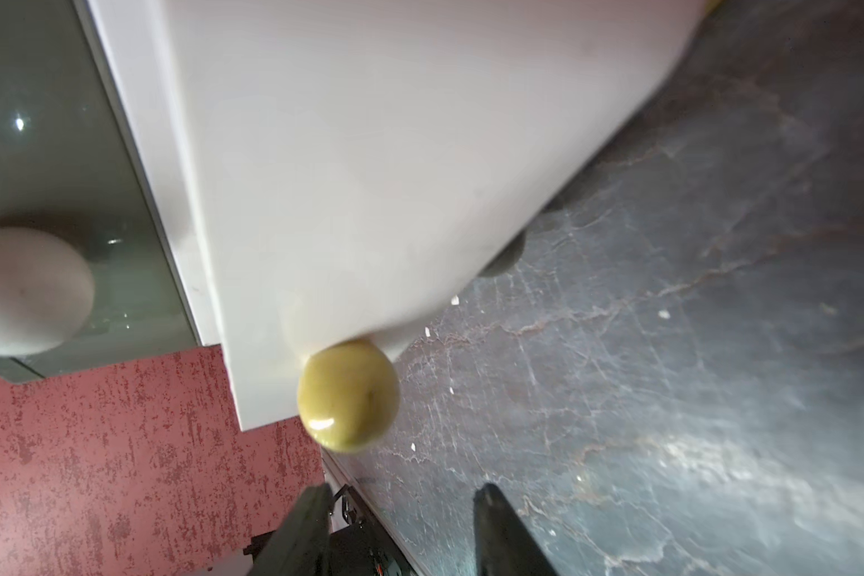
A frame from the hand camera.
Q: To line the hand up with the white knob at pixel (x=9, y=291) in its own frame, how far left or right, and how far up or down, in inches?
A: 3.4 in to the left, then 2.0 in up
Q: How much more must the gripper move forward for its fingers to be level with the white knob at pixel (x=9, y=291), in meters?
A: 0.011 m
